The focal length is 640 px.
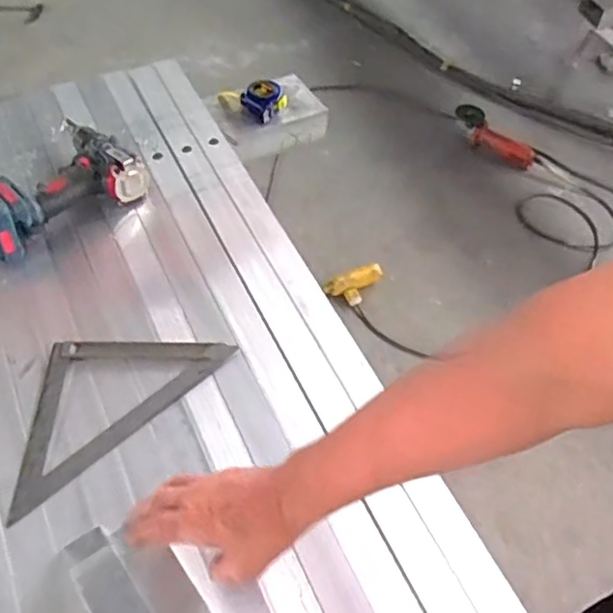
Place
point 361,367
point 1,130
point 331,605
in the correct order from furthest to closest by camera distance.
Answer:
point 1,130 → point 361,367 → point 331,605

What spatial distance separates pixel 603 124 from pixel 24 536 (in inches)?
82.48

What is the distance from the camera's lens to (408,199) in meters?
1.83

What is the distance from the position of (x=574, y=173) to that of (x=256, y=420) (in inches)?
63.09

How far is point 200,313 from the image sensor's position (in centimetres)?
75.4

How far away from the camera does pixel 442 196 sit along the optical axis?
1.86m

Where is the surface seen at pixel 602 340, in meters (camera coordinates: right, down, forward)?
(0.141, 0.017, 0.303)

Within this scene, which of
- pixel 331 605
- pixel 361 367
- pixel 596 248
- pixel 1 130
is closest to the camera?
pixel 331 605

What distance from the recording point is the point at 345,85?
7.152ft

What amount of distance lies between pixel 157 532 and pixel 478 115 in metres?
1.75

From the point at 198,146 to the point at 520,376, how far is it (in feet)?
2.32

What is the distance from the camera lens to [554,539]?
1266 mm

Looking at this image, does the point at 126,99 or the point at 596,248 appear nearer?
the point at 126,99

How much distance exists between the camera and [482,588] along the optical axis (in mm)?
573

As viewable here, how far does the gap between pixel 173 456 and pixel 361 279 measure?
103.8cm

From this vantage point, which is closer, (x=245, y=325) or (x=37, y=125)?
(x=245, y=325)

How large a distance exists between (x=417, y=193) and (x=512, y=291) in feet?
1.31

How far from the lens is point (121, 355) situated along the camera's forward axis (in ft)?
2.33

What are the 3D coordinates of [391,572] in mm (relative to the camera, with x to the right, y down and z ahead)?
(78, 246, 577)

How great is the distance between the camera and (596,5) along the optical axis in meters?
2.04

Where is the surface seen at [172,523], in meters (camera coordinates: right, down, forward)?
(-0.102, 0.166, 0.477)

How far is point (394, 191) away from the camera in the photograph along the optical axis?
6.033 feet

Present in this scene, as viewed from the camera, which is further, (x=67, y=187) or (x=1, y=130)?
(x=1, y=130)
